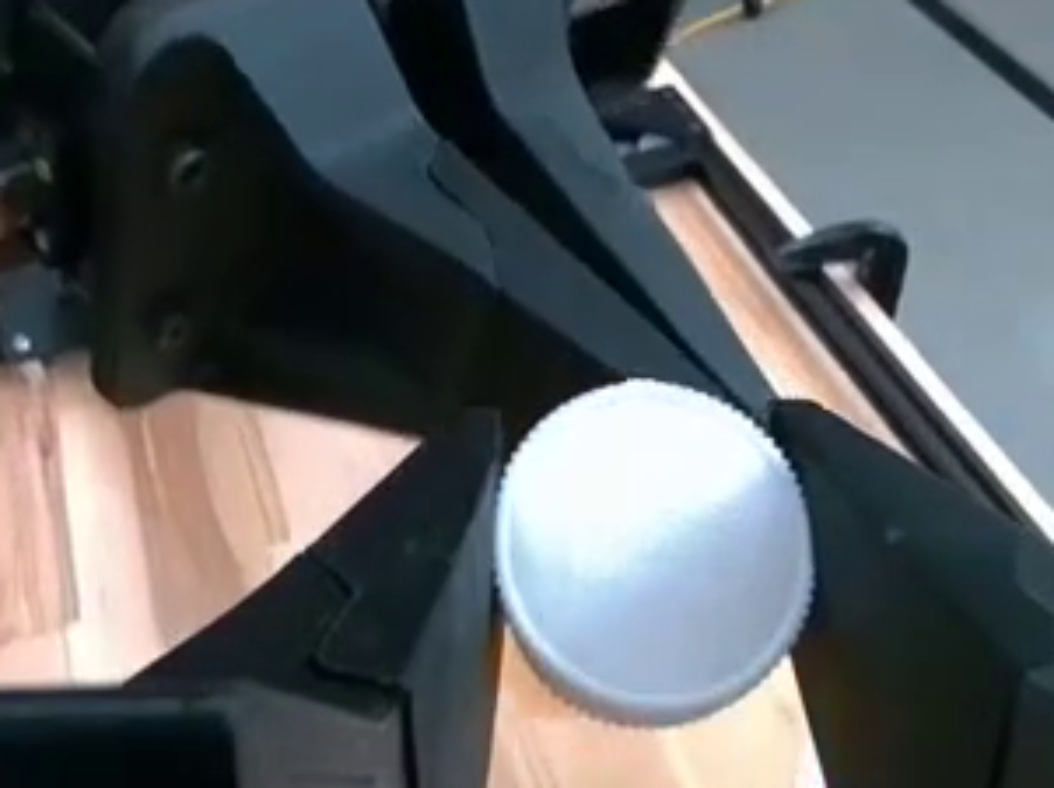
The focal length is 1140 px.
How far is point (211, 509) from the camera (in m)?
0.56
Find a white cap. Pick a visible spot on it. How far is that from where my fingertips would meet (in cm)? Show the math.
Where the fingertips would meet: at (647, 448), depth ≈ 10.9 cm
White cap: at (649, 537), depth ≈ 9.0 cm
Forward = object depth - fingertip depth = 9.0 - 10.9 = -1.9 cm
Right of the fingertips ≈ -0.2 cm
Down from the fingertips ≈ 0.4 cm
Distance = √(forward² + right² + down²) = √((-1.9)² + (-0.2)² + 0.4²) = 2.0 cm
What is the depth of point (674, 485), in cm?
9.1
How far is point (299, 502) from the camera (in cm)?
56.1
